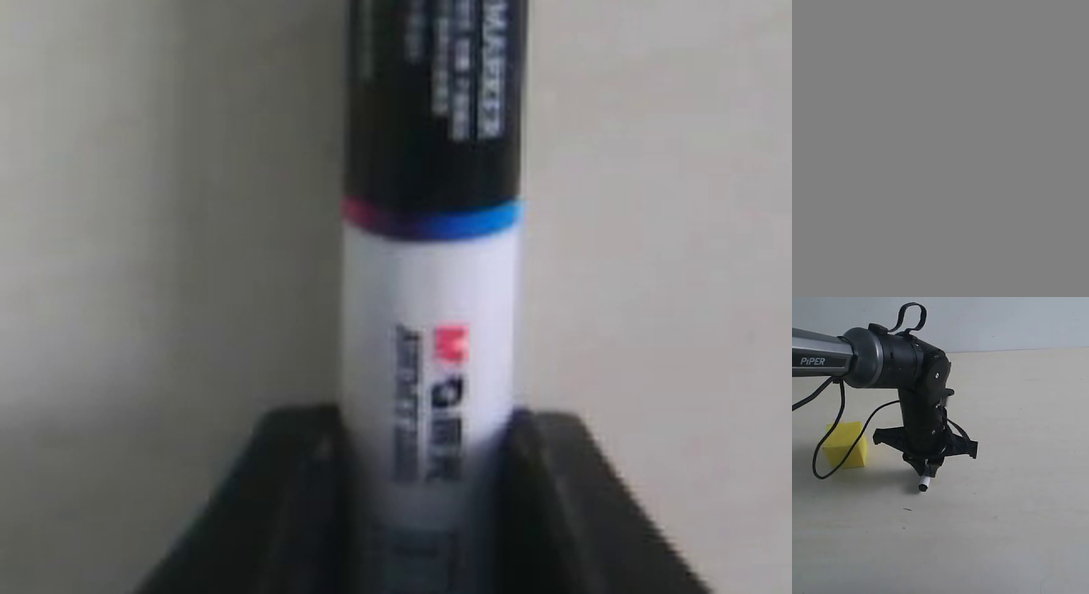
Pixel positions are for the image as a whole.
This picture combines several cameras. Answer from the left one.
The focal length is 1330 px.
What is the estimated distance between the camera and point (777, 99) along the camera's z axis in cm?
12.0

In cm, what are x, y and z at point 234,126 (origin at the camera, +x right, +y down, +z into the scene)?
(-1.5, -1.6, 12.1)

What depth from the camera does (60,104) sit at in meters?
0.121

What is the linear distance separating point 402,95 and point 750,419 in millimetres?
56

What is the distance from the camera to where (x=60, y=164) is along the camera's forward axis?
12.3 centimetres

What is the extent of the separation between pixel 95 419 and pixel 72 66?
0.035 meters

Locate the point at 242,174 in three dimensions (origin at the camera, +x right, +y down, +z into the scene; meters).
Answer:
(-0.014, -0.011, 0.123)

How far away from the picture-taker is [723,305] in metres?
0.127

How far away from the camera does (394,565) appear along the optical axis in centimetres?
10.9

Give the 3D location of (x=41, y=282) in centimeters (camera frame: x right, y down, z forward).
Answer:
(-3.3, -0.1, 12.8)

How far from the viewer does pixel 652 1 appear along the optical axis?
0.116 metres

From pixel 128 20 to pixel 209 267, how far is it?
2.4 cm

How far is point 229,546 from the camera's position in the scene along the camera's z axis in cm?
9.3

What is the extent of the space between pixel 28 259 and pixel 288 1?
35 mm

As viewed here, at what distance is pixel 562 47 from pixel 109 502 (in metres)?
0.064

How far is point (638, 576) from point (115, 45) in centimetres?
6.5

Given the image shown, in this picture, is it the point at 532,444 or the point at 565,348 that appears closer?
the point at 532,444

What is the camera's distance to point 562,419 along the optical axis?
11.6cm

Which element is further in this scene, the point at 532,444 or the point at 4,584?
the point at 4,584

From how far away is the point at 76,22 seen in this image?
118 mm

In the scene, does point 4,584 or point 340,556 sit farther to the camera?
point 4,584
